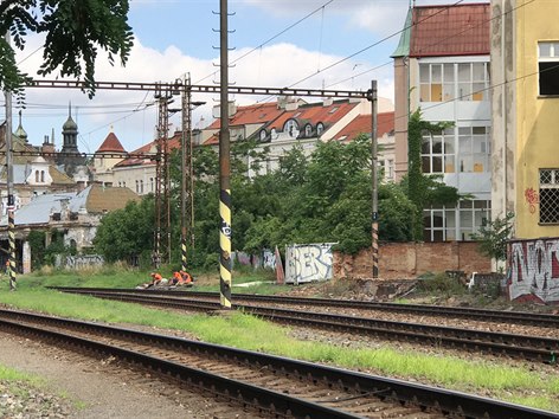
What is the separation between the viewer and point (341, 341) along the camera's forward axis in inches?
736

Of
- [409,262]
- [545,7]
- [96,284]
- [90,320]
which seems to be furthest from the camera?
[96,284]

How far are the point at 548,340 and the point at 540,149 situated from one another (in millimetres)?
24943

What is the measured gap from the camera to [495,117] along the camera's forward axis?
141 ft

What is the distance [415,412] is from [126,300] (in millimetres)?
27429

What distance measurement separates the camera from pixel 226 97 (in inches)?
961

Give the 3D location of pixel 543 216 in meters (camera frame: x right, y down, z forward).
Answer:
(10.45, 0.26, 40.05)

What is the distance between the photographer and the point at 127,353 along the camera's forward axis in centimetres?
1539

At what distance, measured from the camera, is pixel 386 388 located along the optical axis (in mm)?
10765

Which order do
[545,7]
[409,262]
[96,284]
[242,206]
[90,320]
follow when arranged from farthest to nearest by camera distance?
[242,206] → [96,284] → [409,262] → [545,7] → [90,320]

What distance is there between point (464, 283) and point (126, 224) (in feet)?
146

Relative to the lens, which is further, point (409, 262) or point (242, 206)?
point (242, 206)

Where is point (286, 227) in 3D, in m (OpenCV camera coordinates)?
(0.36, 1.03, 56.35)

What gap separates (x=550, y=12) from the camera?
4024 centimetres

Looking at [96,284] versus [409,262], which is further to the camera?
[96,284]

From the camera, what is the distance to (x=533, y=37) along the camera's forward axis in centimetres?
4054

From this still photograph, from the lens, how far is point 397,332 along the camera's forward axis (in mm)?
18855

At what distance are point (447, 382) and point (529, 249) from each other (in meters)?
17.7

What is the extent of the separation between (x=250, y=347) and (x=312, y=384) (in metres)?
5.13

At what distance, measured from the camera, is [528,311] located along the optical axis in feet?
86.6

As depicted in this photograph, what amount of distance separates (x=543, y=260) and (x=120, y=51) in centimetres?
2305

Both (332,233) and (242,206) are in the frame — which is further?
(242,206)

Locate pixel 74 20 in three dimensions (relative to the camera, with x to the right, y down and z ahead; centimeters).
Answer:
(-139, -128, 674)
